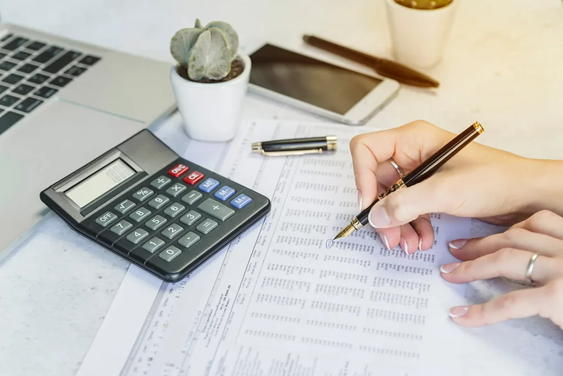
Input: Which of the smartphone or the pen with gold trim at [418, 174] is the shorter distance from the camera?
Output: The pen with gold trim.
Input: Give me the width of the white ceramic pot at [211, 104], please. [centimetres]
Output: About 6.5 cm.
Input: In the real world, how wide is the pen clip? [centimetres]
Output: About 0.4 cm.
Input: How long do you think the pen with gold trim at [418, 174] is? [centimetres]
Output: About 11.8 cm.
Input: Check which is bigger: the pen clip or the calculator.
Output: The calculator.
